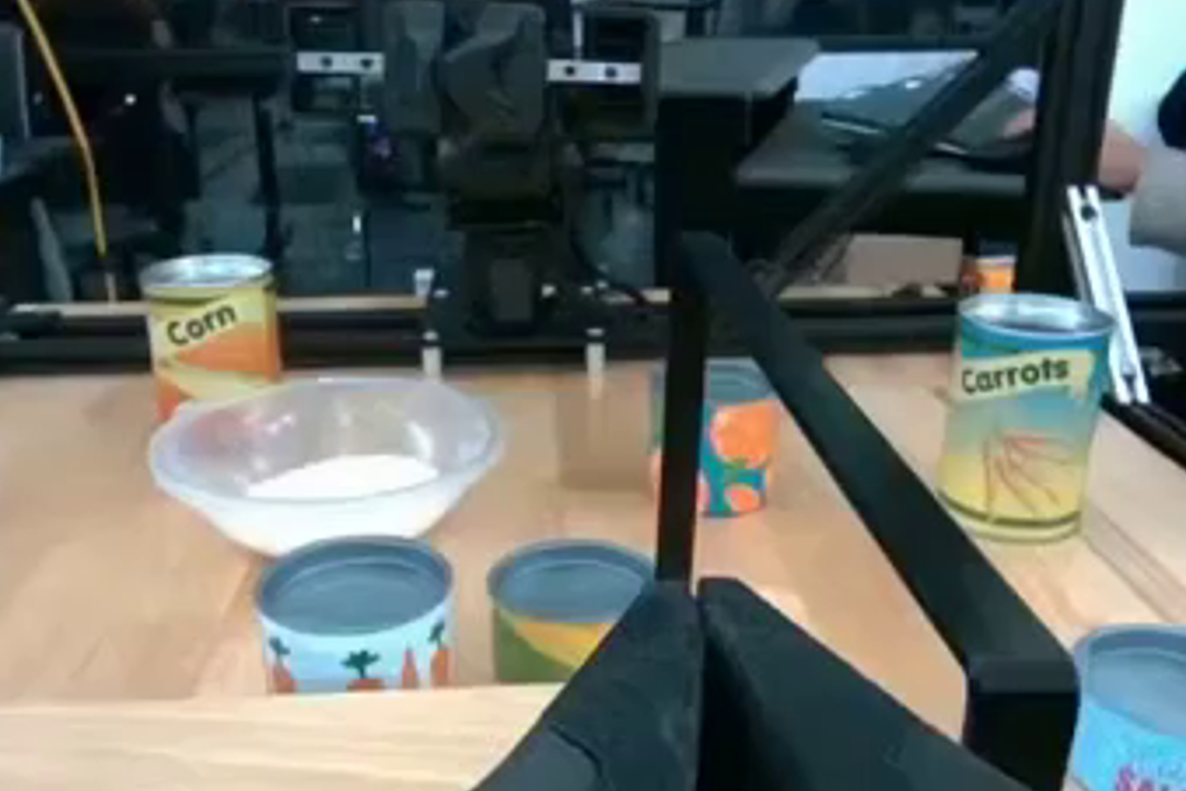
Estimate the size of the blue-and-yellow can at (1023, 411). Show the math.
Actual span ~ 10.8 cm
Endpoints: (1006, 535), (1039, 296)
Span in pixels = sqrt((1039 - 1006)**2 + (535 - 296)**2) = 241 px
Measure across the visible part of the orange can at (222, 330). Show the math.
Actual span ~ 6.1 cm
Endpoints: (152, 340), (274, 323)
Span in pixels = sqrt((274 - 152)**2 + (340 - 323)**2) = 123 px
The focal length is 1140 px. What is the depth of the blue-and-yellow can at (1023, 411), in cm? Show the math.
Depth = focal length * actual span / span in pixels = 1140 * 10.8 / 241 = 51.1 cm
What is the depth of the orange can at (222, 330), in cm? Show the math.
Depth = focal length * actual span / span in pixels = 1140 * 6.1 / 123 = 56.5 cm
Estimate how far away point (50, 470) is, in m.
0.60
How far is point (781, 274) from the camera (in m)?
0.77
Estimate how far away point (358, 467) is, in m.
0.55
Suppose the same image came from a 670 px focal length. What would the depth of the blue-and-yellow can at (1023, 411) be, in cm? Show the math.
Depth = focal length * actual span / span in pixels = 670 * 10.8 / 241 = 30.0 cm
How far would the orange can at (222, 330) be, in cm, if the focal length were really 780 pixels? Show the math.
Depth = focal length * actual span / span in pixels = 780 * 6.1 / 123 = 38.7 cm
